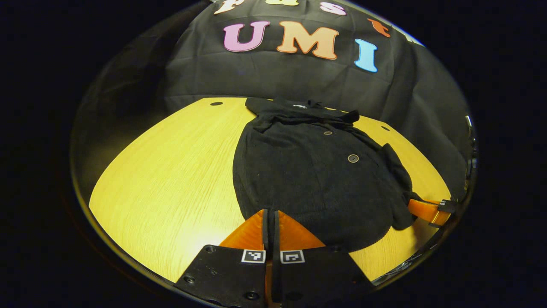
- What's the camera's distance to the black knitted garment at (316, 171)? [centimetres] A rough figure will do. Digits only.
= 20
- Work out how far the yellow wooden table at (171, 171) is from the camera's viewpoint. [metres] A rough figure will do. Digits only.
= 0.17
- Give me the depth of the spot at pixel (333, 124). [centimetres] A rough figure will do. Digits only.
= 35
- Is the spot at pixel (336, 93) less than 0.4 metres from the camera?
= No
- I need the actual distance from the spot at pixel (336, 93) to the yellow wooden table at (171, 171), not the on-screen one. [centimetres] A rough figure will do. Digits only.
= 81
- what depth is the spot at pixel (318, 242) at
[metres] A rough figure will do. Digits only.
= 0.08
